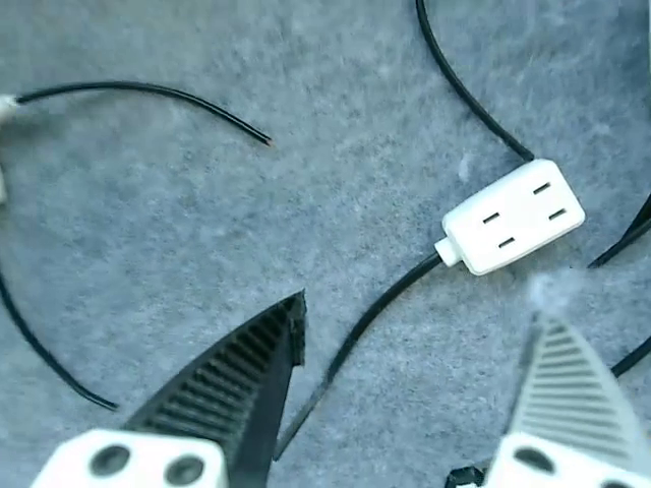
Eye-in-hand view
distance from camera to the bench at (154,203)? I need it in centimeters. Leave out the unit.
23.3
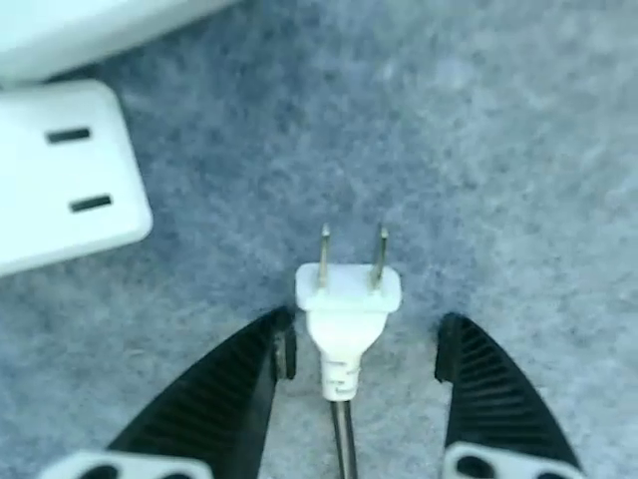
distance from camera to the spot at (282,35)? I need it in centimeters. Leave out the unit.
8.8
